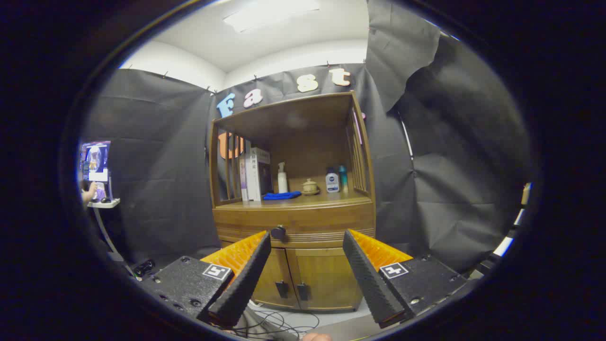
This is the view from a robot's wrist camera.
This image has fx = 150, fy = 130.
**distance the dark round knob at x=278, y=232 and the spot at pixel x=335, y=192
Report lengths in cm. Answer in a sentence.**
The distance is about 39.1 centimetres.

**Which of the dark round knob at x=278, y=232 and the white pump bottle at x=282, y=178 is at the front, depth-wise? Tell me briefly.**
The dark round knob.

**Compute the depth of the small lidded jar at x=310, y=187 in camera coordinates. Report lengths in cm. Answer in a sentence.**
I'd estimate 70.3 centimetres.

